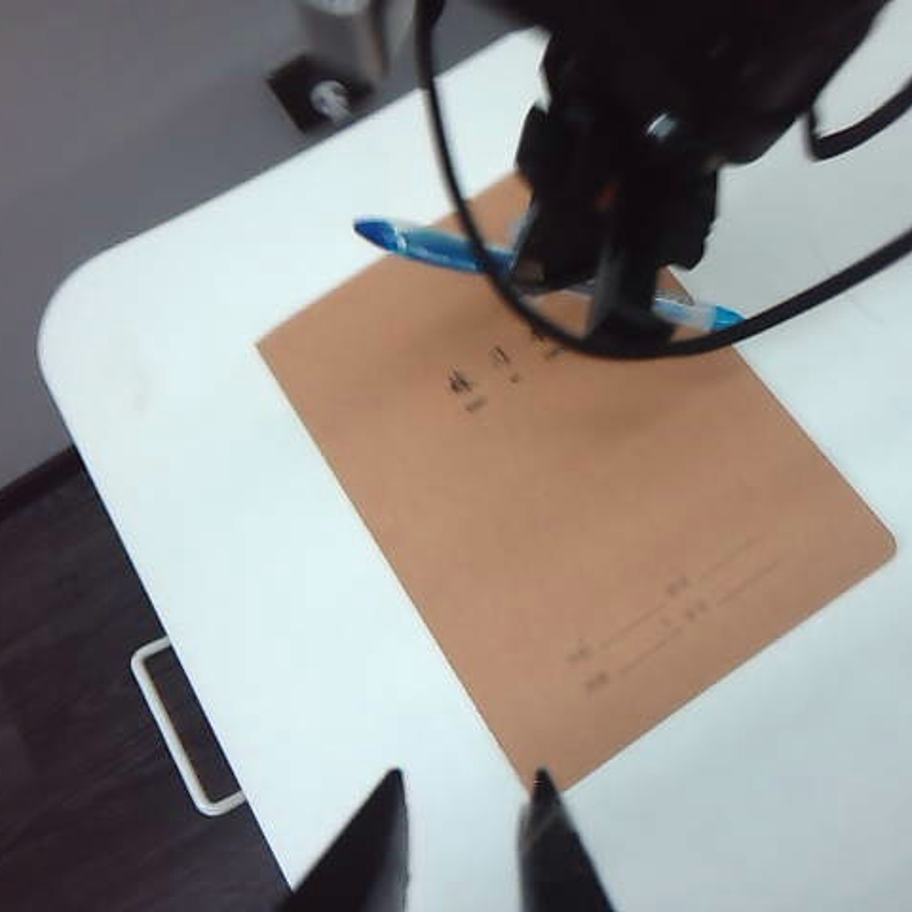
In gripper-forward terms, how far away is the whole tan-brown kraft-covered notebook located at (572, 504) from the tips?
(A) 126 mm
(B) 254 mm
B
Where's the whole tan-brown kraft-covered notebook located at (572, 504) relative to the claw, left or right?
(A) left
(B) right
B
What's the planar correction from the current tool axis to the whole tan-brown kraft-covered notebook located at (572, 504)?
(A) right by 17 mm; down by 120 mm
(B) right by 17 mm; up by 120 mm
A
